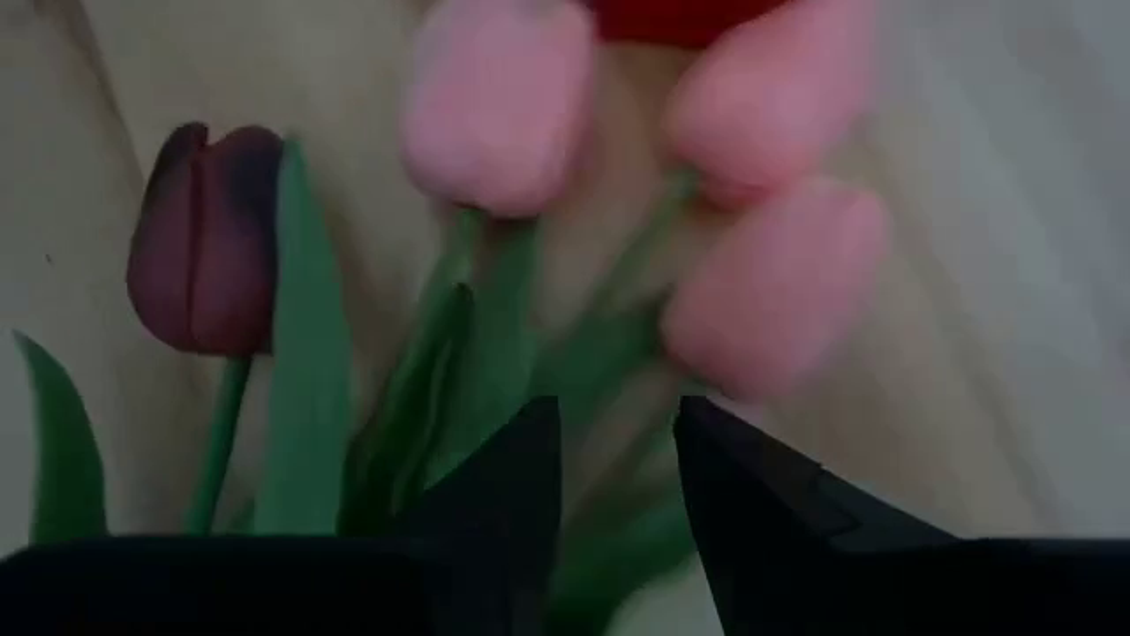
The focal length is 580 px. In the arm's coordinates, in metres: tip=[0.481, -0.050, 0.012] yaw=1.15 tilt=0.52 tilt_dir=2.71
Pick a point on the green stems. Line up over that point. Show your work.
Green stems: pixel (601, 361)
Going straight down, the gripper lands at: (618, 417)
Error right in the picture ~ -0.003 m
Error up in the picture ~ 0.012 m
Picture right, in the arm's axes = (cos(yaw), sin(yaw)) = (cos(1.15), sin(1.15)) = (0.408, 0.913)
Picture up, in the arm's axes = (-sin(yaw), cos(yaw)) = (-0.913, 0.408)
Move = error right * picture right + error up * picture up = -0.003 * (0.408, 0.913) + 0.012 * (-0.913, 0.408) = (-0.012, 0.002) m
Target = tip + move = (0.481, -0.050) + (-0.012, 0.002) = (0.469, -0.048) m
Distance to move = sqrt((-0.012)**2 + 0.002**2) = 0.012 m
Already lined up (within 0.02 m)? 0.012 < 0.02, so yes
